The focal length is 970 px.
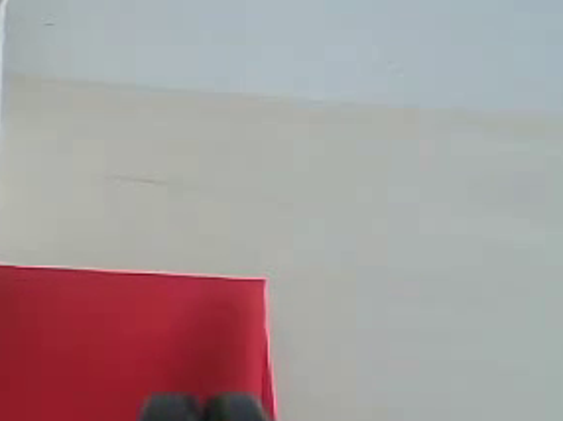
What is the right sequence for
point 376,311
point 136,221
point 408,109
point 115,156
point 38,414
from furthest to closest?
point 408,109 → point 115,156 → point 136,221 → point 376,311 → point 38,414

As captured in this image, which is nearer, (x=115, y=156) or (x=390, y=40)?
(x=115, y=156)

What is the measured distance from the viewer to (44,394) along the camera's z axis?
0.394 m

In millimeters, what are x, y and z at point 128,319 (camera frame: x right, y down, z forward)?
(-69, 49, 434)

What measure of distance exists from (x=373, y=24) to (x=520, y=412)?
1.047 ft

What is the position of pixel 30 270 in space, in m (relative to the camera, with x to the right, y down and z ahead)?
(-0.119, 0.029, 0.453)

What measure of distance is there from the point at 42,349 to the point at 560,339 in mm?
248

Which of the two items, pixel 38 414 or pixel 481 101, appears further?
pixel 481 101

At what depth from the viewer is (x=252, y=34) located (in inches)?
26.54

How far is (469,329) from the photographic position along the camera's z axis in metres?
0.485

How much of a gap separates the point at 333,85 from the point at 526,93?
134 mm

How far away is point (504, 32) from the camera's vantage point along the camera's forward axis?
2.211 ft

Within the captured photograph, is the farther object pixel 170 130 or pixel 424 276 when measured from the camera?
pixel 170 130

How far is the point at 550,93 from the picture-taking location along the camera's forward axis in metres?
0.701

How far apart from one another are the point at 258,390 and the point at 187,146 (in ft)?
0.815

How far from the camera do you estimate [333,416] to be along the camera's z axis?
0.422 metres

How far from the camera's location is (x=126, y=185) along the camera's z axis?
1.868ft

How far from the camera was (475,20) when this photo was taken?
66.9 cm

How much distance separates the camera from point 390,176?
24.15 inches

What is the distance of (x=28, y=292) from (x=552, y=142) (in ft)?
1.278

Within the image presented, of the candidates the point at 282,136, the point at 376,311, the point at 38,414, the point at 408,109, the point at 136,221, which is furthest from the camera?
the point at 408,109

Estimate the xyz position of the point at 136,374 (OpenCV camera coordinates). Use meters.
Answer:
(-0.061, 0.070, 0.408)

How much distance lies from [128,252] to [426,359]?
162 millimetres
